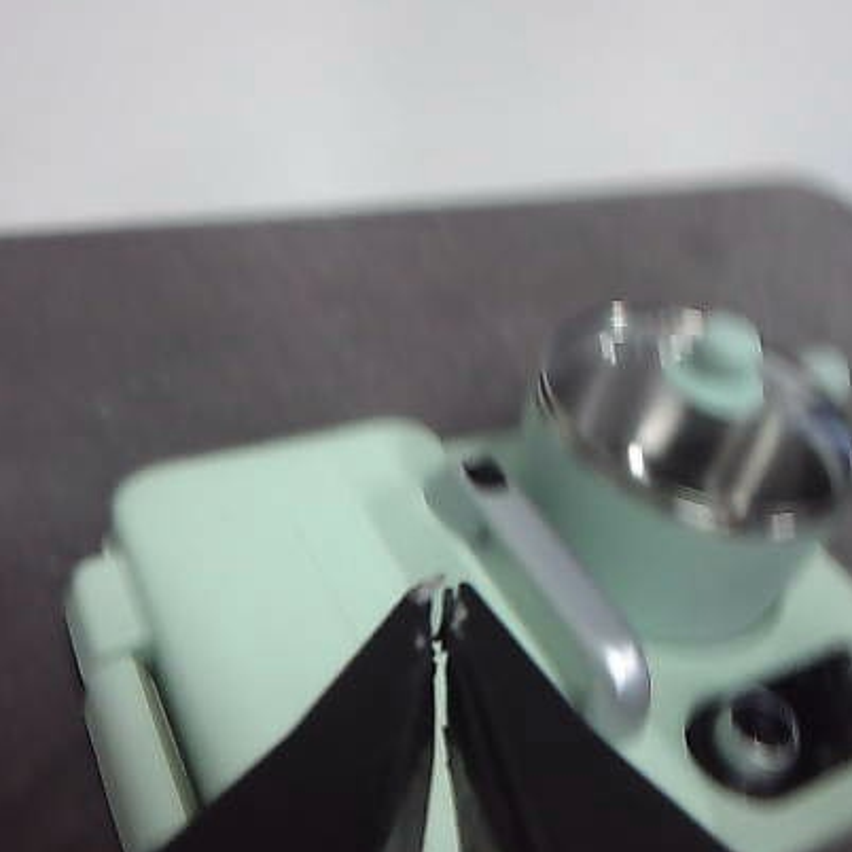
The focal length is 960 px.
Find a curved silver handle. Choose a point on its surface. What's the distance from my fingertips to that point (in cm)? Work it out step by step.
Where the fingertips would meet: at (448, 617), depth: about 12.3 cm
Curved silver handle: at (596, 651), depth: about 35.8 cm
Forward = object depth - fingertip depth = 35.8 - 12.3 = 23.5 cm
Right of the fingertips: about 5.7 cm
Down from the fingertips: about 6.9 cm
Distance = sqrt(forward^2 + right^2 + down^2) = sqrt(23.5^2 + 5.7^2 + 6.9^2) = 25.1 cm
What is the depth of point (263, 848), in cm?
7.0
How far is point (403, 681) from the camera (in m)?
0.094
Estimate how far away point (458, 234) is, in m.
0.857
